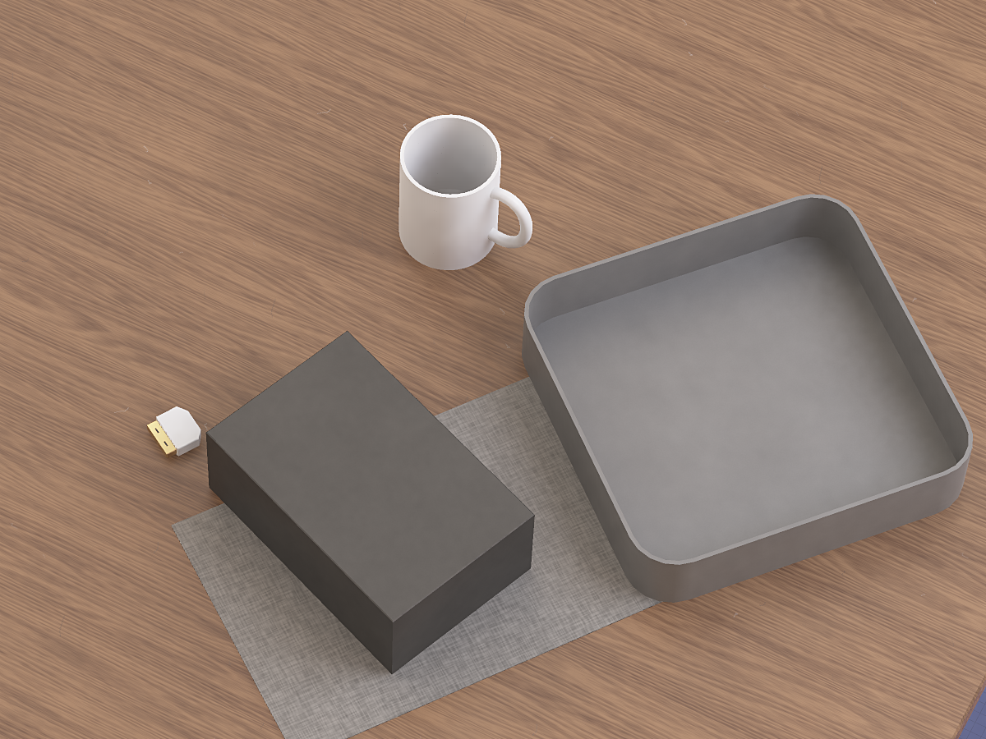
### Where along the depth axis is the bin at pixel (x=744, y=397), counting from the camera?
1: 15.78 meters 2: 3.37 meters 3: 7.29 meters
2

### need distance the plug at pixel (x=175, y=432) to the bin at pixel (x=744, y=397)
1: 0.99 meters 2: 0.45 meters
2

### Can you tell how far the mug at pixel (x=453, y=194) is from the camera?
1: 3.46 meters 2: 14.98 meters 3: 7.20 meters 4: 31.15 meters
1

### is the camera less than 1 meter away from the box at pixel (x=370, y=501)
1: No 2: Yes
1

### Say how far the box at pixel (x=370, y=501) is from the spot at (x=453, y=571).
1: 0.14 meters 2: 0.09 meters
2

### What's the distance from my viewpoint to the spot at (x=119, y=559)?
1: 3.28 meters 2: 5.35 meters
1

